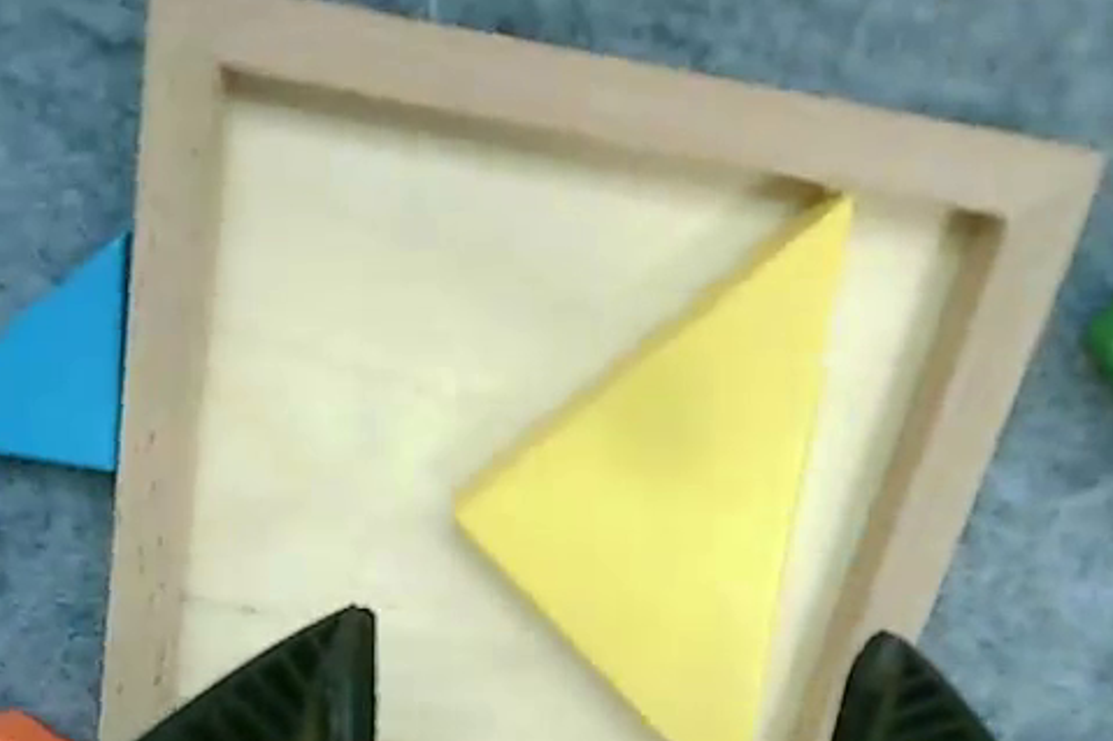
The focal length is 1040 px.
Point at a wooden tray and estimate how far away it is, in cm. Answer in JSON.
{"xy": [173, 349], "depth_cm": 14.7}
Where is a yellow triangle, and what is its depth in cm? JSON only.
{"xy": [698, 514], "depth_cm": 15.1}
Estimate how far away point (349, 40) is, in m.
0.132
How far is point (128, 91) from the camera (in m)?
0.144
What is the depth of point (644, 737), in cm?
17.1
